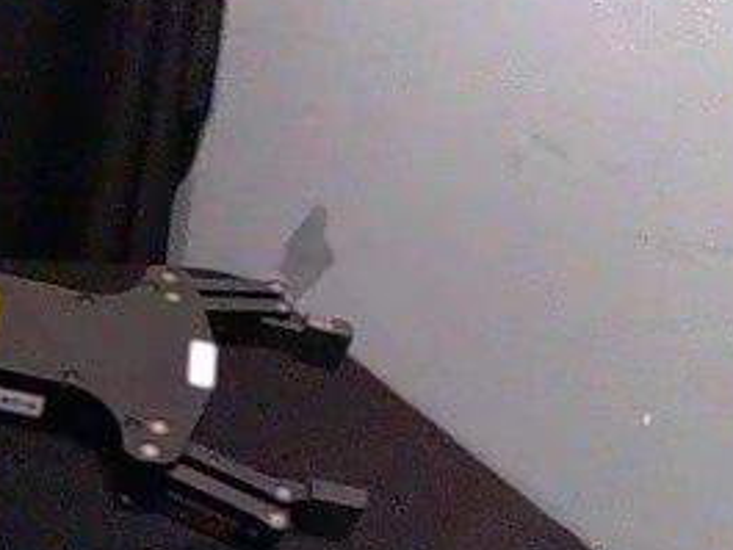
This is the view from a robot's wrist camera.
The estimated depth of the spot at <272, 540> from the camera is 30.9 cm.
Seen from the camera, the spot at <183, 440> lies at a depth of 31.2 cm.
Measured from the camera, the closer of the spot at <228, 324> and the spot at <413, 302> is the spot at <228, 324>.
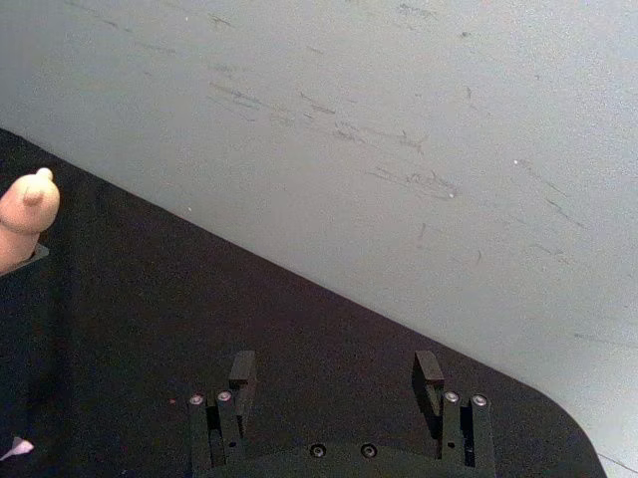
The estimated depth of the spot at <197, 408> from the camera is 12.9 cm.
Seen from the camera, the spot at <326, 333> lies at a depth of 37.8 cm.
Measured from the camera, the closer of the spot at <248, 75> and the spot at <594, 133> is the spot at <594, 133>.
